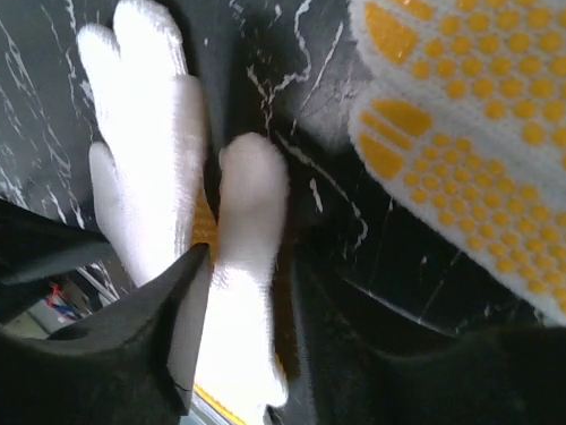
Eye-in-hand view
Checking: how far is the surface at 241,207 from my camera right now? Round it. Answer: Around 0.14 m.
By how much does the camera's distance to the surface at 5,137 exceed its distance to the surface at 242,350? Round it. Answer: Around 0.12 m.
Next, the distance between the surface at 134,417 and the surface at 5,137. Round it. Answer: Around 0.32 m.
